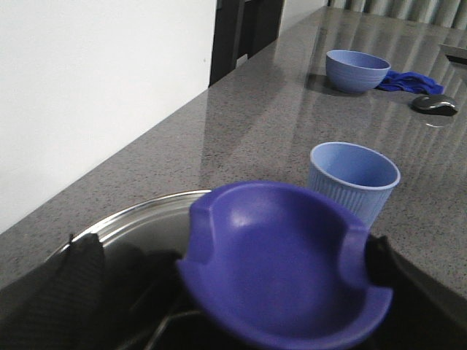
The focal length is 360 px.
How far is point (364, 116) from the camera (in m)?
0.75
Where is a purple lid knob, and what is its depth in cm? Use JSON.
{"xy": [284, 269], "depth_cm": 10.7}
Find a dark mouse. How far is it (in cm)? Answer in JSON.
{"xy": [434, 104], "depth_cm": 80.3}
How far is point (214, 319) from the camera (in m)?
0.09
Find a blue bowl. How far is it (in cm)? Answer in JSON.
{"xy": [356, 69], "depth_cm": 80.7}
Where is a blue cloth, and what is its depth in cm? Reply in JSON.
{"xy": [408, 79], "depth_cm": 95.1}
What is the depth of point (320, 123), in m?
0.68
